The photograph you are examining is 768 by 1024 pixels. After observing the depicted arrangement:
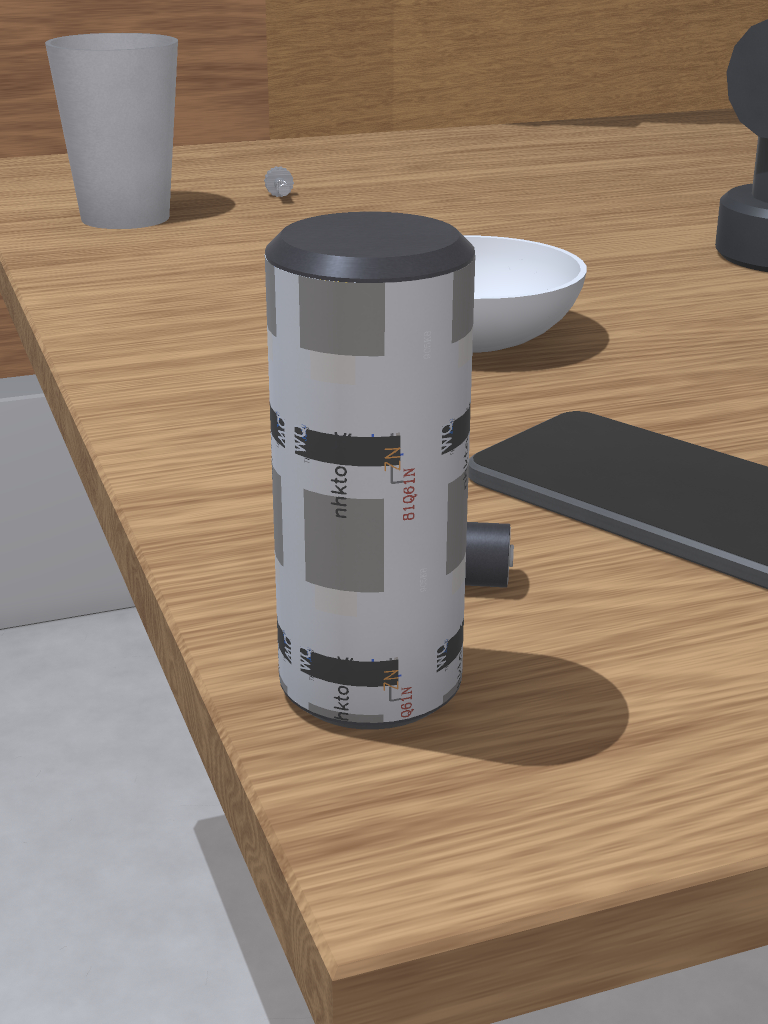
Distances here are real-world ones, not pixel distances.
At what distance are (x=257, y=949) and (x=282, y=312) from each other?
4.337 ft

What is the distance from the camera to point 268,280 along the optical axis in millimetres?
356

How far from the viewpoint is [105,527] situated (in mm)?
562

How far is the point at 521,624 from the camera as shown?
1.476ft

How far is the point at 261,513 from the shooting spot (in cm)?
52.2

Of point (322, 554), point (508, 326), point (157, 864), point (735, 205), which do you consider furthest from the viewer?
point (157, 864)

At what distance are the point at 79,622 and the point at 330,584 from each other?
1884 millimetres

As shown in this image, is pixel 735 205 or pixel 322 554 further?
pixel 735 205

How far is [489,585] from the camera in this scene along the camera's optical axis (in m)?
0.47

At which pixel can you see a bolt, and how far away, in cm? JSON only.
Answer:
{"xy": [279, 181], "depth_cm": 94.9}

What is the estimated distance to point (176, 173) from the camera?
3.377 ft

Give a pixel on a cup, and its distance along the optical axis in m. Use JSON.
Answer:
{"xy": [117, 123], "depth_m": 0.852}

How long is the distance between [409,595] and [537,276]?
1.247 ft

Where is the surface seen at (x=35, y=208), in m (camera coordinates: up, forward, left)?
(0.198, 0.934, 0.228)

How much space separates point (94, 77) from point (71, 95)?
0.02 meters

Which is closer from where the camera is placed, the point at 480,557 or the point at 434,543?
the point at 434,543

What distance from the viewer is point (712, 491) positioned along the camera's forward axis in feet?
1.71

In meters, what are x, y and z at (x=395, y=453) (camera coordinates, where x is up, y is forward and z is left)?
(0.015, 0.357, -0.003)

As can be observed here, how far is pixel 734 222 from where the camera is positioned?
2.652 ft
